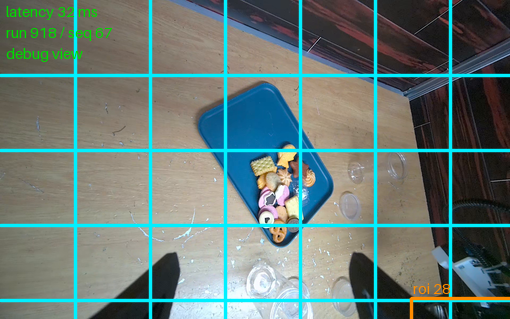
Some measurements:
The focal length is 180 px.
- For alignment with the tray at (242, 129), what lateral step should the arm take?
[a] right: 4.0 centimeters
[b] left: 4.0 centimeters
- b
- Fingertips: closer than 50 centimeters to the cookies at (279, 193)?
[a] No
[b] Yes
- b
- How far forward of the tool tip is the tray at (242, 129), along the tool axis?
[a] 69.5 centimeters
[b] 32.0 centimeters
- b
